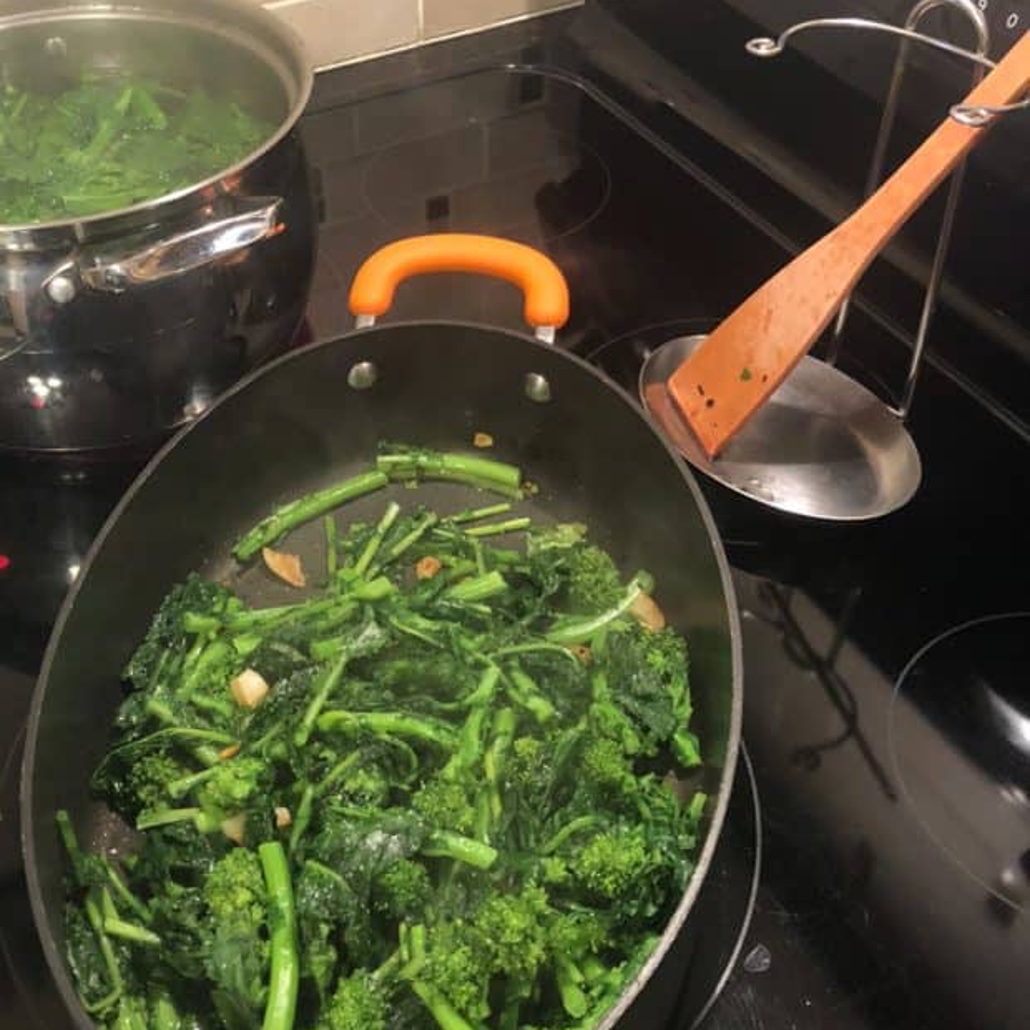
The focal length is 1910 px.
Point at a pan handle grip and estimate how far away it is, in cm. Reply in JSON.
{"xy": [465, 263], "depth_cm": 88.2}
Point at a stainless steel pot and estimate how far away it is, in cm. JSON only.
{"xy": [63, 279], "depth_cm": 78.1}
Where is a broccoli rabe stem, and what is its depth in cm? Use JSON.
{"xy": [278, 951], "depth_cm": 67.3}
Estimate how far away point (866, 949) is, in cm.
69.1
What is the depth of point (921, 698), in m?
0.77
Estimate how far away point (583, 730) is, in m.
0.75
